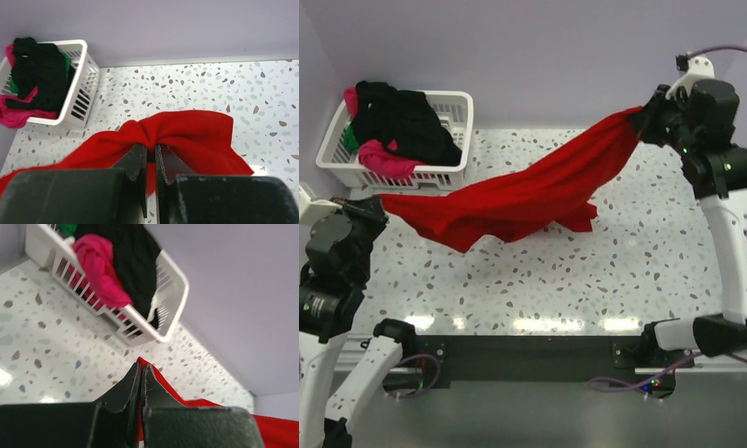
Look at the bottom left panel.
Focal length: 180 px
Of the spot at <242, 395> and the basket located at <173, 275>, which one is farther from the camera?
The spot at <242, 395>
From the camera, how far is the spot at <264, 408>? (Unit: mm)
953 millimeters
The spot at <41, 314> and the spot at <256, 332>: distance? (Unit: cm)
74.2 centimeters
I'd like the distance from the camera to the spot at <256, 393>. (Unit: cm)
100.8 centimeters
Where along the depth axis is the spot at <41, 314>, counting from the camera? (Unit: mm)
427 millimeters
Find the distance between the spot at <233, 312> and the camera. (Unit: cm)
70.0 centimeters
